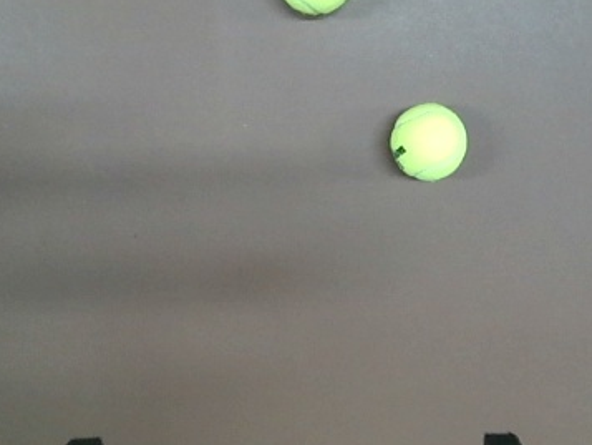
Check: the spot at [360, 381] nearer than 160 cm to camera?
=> Yep.
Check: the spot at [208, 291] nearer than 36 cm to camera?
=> Nope.
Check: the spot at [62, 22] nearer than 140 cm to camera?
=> Yep.
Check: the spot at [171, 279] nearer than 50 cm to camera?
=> Nope.
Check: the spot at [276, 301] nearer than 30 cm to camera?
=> Nope.
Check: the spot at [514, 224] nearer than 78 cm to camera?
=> Yep.
